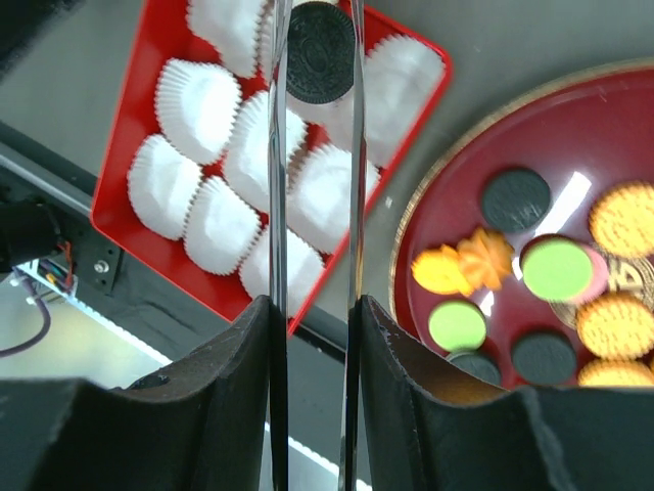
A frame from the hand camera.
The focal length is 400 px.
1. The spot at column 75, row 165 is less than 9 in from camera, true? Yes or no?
no
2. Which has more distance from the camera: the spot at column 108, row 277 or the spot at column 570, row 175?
the spot at column 108, row 277
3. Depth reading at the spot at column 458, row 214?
approximately 11.9 in
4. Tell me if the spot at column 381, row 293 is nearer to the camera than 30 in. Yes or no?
yes
